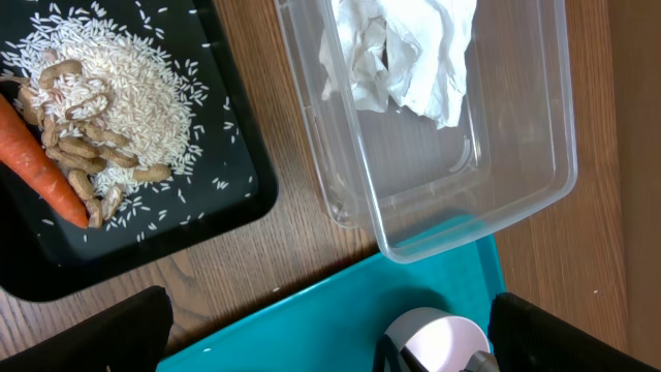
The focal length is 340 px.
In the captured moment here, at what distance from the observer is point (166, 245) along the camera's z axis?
0.269m

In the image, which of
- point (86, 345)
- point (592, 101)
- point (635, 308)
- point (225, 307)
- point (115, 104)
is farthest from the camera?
point (635, 308)

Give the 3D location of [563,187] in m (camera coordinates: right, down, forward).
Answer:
(0.189, 0.000, 0.272)

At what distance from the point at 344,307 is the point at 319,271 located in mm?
47

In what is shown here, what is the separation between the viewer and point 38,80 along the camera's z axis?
0.223m

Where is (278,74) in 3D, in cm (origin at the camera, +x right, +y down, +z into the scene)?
(-4.6, -9.6, 28.8)

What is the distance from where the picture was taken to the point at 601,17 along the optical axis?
0.405 meters

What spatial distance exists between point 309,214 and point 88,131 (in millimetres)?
180

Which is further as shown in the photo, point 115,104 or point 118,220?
point 118,220

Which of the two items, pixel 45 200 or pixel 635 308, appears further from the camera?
pixel 635 308

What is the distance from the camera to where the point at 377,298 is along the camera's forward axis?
345 millimetres

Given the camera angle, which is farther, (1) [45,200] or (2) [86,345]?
(1) [45,200]

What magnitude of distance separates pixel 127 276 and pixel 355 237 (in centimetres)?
20.0

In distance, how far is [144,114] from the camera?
245mm

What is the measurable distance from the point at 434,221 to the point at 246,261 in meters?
0.196

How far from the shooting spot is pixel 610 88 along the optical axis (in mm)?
426

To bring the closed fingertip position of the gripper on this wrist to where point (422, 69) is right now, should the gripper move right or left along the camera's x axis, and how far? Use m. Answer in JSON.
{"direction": "right", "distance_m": 0.072}

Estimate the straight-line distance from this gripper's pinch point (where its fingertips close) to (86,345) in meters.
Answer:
0.056

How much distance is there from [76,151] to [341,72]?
0.604 ft

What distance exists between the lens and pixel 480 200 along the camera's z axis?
363 mm

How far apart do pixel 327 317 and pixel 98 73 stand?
278 mm

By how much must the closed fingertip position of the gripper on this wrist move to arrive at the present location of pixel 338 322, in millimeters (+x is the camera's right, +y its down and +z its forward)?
(7, 101, 238)

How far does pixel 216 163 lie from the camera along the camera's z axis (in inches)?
10.90

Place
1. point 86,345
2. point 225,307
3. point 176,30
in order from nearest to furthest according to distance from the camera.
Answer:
point 86,345 → point 176,30 → point 225,307

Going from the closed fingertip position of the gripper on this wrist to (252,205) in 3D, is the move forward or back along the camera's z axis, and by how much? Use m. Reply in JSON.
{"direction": "forward", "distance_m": 0.195}

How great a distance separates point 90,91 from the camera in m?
0.227

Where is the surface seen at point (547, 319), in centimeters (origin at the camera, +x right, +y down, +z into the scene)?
(4.9, 3.0, 7.5)
